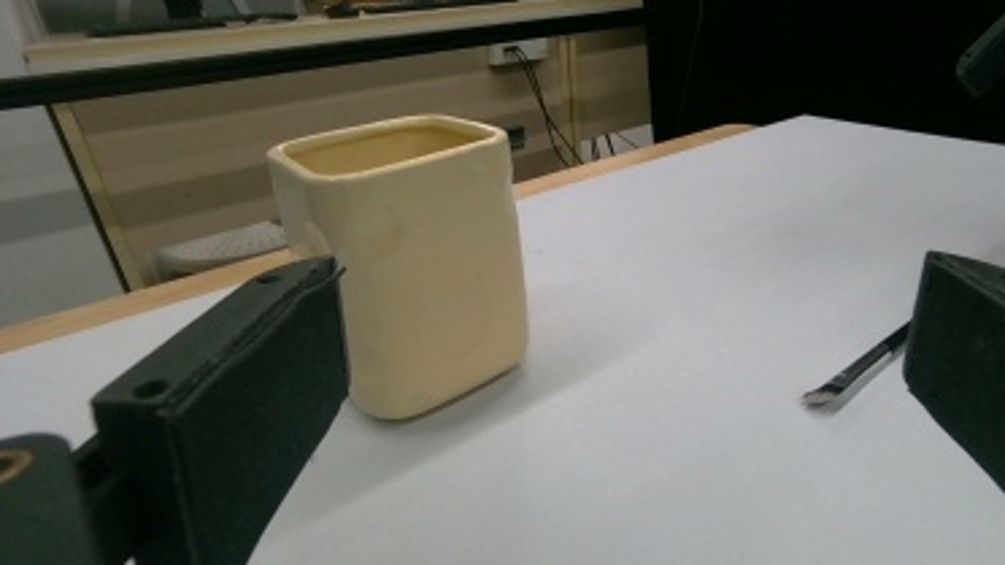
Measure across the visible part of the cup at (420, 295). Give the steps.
True size ≈ 13.2 cm
Edges: (381, 122), (445, 401)
Size in the image = √((445 - 381)² + (401 - 122)²) = 286 px
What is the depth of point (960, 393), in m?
0.079
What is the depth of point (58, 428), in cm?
25.7
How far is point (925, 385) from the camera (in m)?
0.087
